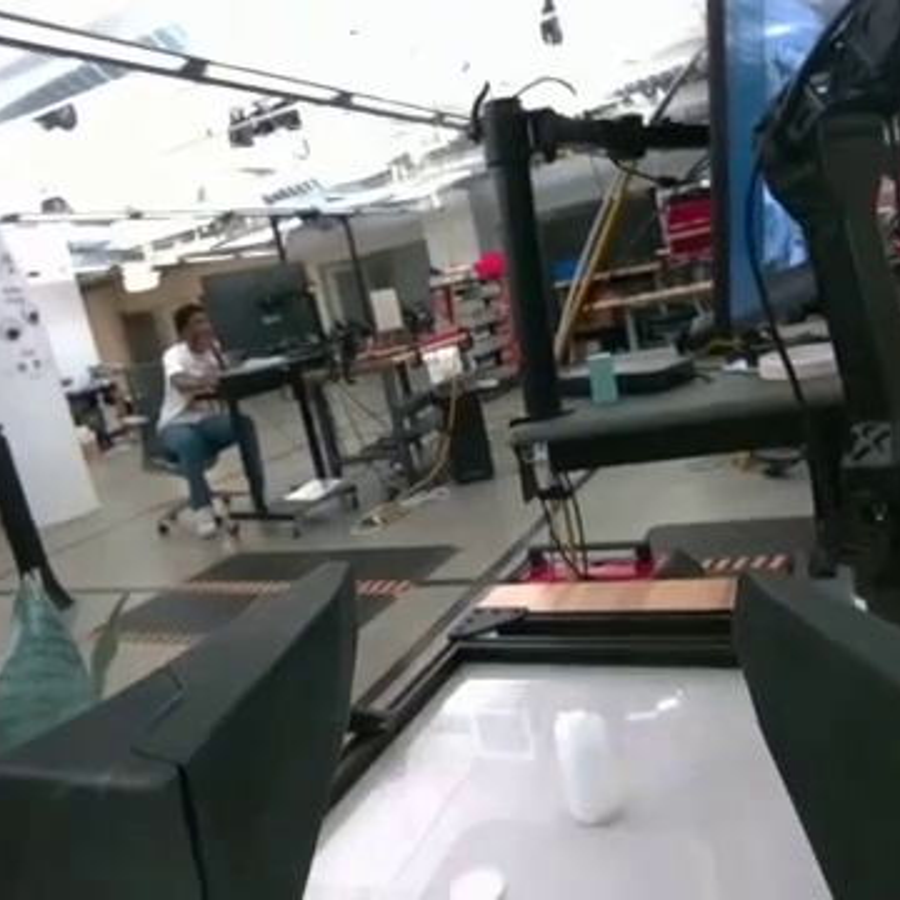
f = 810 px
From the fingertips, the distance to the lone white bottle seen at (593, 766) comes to 417 mm.
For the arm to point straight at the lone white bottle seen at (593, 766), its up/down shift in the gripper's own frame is 285 mm down.
